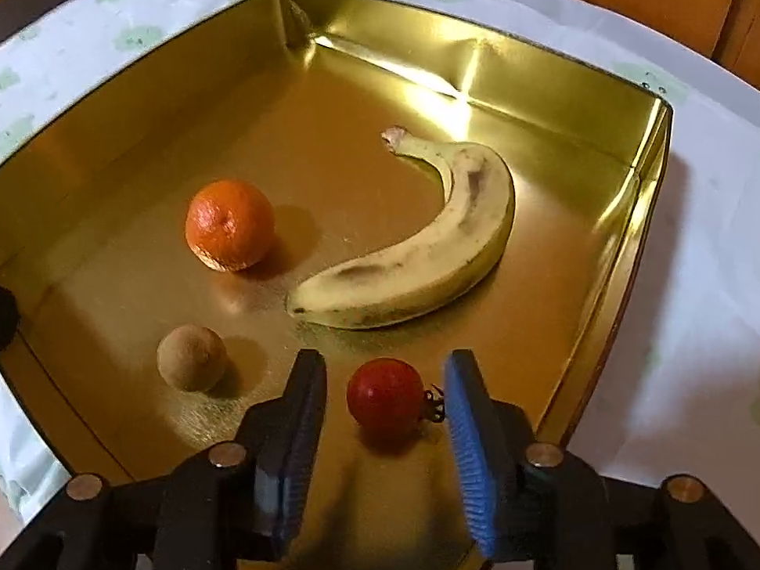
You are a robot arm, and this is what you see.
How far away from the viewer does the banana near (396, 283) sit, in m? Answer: 0.178
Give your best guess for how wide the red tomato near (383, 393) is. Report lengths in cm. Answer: 2.6
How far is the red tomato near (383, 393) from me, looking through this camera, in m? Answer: 0.151
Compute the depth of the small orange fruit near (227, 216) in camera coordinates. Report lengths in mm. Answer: 189
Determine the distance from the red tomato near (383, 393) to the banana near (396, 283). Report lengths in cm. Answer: 4.3
